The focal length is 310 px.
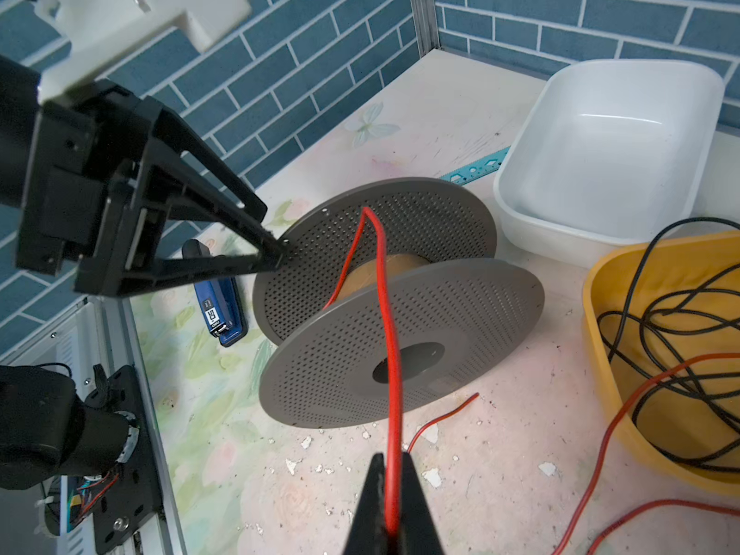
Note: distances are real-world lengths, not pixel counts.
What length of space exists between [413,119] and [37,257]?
517 mm

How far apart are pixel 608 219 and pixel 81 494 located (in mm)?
662

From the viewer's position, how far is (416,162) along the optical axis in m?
0.480

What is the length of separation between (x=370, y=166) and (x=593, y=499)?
46.5cm

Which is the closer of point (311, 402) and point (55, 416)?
point (311, 402)

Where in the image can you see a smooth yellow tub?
[619, 288]

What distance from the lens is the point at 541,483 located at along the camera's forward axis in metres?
0.238

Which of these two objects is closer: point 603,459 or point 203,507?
point 603,459

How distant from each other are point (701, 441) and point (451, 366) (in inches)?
7.69

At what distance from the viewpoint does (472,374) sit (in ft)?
0.840

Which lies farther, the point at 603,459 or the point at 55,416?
the point at 55,416

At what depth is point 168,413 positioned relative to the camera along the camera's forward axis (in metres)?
0.395

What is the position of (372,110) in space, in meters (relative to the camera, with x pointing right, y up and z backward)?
(0.008, 0.287, -0.591)

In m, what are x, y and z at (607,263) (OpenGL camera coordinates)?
(0.193, 0.010, -0.243)

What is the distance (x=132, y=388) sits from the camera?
0.420m

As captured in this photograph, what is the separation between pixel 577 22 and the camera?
43.5 centimetres

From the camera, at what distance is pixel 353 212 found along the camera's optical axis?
7.79 inches

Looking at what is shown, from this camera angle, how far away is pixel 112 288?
14.1cm
